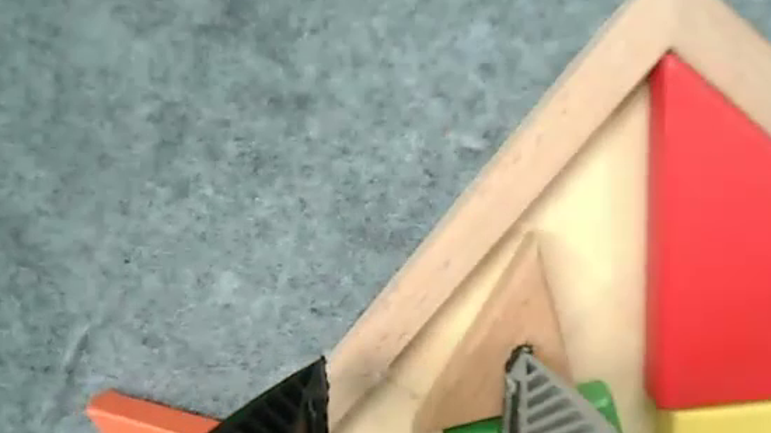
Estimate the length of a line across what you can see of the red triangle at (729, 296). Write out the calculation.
True size ≈ 5.7 cm
Endpoints: (729, 102), (729, 402)
Size in pixels = 402 - 102 = 300 px
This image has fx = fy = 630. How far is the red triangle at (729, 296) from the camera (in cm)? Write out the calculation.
Depth = focal length × true size / size in pixels = 630 × 5.7 / 300 = 12.0 cm
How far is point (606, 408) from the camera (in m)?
0.13
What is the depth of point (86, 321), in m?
0.14
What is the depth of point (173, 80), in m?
0.12
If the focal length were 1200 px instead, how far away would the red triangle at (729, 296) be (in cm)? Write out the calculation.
Depth = focal length × true size / size in pixels = 1200 × 5.7 / 300 = 22.8 cm
